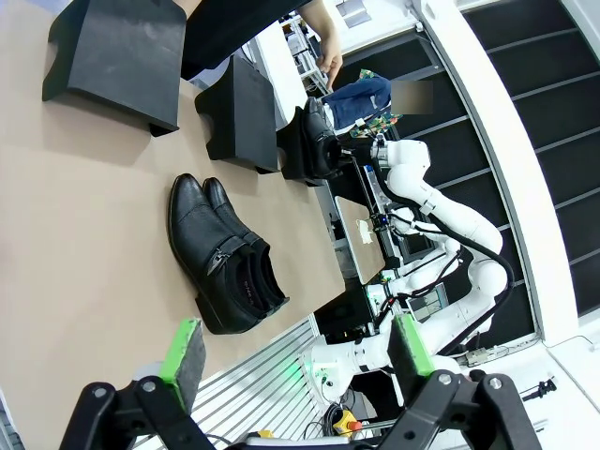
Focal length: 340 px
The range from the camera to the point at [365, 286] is 7 feet.
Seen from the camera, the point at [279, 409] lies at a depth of 3 feet.
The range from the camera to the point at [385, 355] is 3 feet.
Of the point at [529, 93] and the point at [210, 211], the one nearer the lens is the point at [210, 211].
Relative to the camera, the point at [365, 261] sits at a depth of 7 feet.
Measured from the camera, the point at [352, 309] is 7 feet away.
